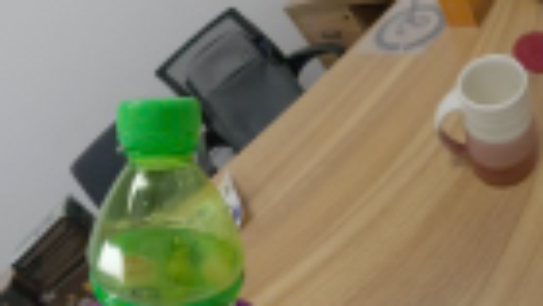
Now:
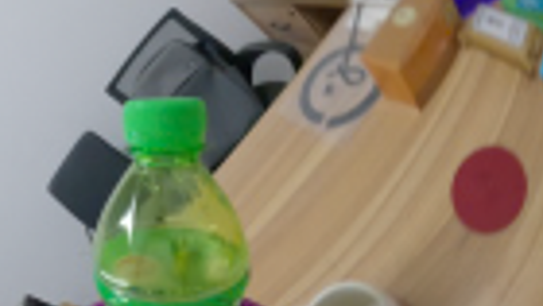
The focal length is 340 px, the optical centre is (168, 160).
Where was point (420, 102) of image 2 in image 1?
[477, 21]
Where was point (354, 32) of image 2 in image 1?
[414, 1]
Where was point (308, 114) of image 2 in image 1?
[384, 47]
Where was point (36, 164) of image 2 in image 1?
[61, 145]
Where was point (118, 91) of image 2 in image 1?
[168, 75]
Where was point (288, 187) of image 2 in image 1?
[379, 90]
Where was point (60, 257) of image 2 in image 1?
hidden
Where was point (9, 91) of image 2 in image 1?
[51, 64]
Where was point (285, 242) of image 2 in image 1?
[388, 121]
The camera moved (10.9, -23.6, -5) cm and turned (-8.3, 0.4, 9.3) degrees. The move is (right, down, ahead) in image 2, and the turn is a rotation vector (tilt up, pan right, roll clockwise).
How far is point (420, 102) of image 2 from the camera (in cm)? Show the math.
Match in image 1: (477, 21)
Lens distortion: too large to triangulate
Estimated depth ≈ 29.3 cm
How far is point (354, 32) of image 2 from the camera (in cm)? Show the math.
Match in image 1: (414, 1)
Lens distortion: too large to triangulate
Estimated depth ≈ 46.5 cm
